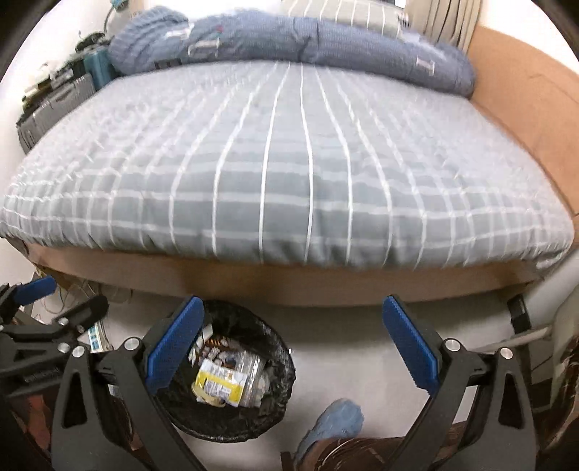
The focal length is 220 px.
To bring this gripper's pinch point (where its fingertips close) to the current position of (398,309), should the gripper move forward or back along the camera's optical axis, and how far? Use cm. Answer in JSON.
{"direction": "back", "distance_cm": 3.5}

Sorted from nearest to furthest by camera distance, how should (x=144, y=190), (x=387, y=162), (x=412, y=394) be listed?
(x=144, y=190)
(x=387, y=162)
(x=412, y=394)

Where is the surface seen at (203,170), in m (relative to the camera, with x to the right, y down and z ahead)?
(-0.100, -0.071, 0.222)

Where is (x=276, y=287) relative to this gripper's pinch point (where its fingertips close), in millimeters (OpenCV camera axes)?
(-30, 45, 216)

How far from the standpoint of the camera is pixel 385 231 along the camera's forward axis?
0.229 meters

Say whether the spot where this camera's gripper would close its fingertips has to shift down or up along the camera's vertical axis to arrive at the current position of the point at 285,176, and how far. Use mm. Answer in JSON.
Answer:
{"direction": "up", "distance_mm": 97}

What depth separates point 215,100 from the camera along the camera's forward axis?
0.368 meters

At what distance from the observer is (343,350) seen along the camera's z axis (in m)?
0.594

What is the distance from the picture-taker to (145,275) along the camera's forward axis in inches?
12.82

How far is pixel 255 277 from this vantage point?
1.031ft

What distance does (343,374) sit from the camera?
0.550 m

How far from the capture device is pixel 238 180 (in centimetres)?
21.8

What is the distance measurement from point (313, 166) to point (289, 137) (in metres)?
0.069

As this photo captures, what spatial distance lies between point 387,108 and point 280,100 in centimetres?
24.7

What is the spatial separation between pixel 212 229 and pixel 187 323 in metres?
0.137

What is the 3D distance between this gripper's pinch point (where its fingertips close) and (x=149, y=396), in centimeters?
9.8

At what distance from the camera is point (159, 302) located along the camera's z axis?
62.9cm

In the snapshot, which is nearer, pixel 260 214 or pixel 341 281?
pixel 260 214

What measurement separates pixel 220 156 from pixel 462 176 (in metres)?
0.357

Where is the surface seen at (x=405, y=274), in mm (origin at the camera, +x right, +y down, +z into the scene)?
(176, 61, 323)

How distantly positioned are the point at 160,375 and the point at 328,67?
1.000 metres

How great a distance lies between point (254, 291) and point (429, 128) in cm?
49.2

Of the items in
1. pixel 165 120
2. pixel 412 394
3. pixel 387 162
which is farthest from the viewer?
pixel 412 394

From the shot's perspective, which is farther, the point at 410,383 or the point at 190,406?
the point at 410,383

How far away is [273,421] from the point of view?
28.2cm

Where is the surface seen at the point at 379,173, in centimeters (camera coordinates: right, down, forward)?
(10.5, -7.8, 25.4)

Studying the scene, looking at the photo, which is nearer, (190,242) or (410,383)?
(190,242)
